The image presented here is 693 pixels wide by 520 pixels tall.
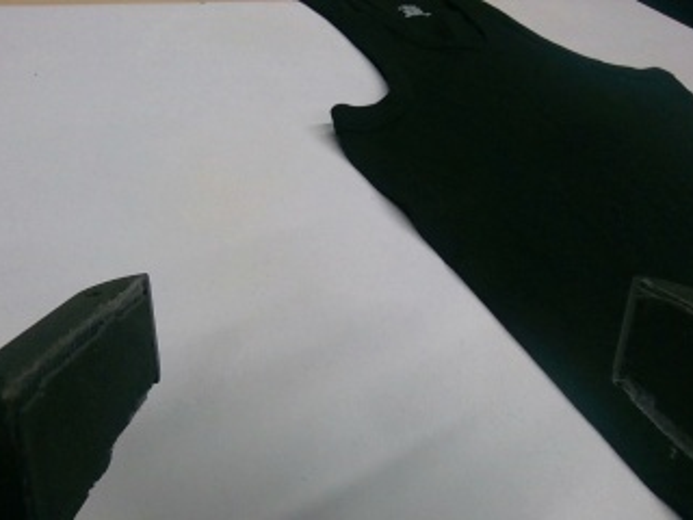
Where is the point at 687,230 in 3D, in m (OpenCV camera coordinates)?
(0.198, -0.017, 0.271)

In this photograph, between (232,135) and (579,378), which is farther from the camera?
(232,135)

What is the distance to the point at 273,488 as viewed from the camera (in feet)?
0.469

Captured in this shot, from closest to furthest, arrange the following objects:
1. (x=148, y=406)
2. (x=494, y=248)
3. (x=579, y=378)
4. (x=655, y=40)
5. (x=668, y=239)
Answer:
1. (x=148, y=406)
2. (x=579, y=378)
3. (x=494, y=248)
4. (x=668, y=239)
5. (x=655, y=40)

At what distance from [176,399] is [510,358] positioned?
0.129 meters

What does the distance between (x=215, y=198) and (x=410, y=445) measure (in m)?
0.141

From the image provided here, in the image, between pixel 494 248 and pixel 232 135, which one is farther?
pixel 232 135

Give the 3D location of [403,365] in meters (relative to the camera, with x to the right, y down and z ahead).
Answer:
(0.022, 0.040, 0.181)

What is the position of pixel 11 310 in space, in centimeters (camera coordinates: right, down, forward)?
(-12.0, 1.8, 16.6)

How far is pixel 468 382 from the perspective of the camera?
0.181 metres

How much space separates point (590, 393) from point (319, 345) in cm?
10.9

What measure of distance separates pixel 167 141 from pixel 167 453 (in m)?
0.165

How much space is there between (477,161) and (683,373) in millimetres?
224

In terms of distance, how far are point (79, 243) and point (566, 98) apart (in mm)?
357

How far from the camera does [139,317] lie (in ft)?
0.277

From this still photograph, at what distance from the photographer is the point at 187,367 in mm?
164

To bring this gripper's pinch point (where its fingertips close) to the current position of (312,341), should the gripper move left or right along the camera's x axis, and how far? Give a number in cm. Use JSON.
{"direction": "left", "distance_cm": 2.2}

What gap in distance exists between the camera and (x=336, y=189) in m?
0.245

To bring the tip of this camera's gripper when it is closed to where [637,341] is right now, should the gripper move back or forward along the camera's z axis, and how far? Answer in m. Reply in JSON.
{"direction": "back", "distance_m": 0.030}

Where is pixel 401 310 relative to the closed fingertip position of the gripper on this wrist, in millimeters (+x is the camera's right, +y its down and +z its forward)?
(14, 14, 86)

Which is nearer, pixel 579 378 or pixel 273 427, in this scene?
pixel 273 427

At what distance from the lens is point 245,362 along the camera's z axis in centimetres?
17.0

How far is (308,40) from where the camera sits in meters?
0.364

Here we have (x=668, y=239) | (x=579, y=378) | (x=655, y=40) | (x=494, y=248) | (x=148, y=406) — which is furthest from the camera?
(x=655, y=40)

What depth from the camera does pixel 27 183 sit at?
8.22 inches

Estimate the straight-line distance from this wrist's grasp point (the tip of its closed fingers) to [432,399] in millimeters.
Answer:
78

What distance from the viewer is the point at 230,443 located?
5.89 inches
